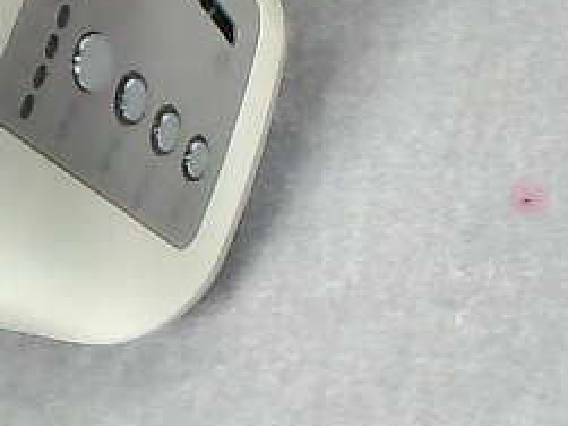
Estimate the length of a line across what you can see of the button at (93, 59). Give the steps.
Real span ≈ 1.4 cm
Endpoints: (93, 32), (93, 91)
Span in the image = 91 − 32 = 59 px
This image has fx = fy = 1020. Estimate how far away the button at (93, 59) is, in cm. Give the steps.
Distance from the camera = focal length × real span / span in the image = 1020 × 1.4 / 59 = 24.2 cm
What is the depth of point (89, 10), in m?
0.245
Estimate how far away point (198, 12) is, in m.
0.290
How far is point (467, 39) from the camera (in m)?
0.356
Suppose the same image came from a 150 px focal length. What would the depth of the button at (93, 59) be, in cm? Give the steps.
Distance from the camera = focal length × real span / span in the image = 150 × 1.4 / 59 = 3.6 cm
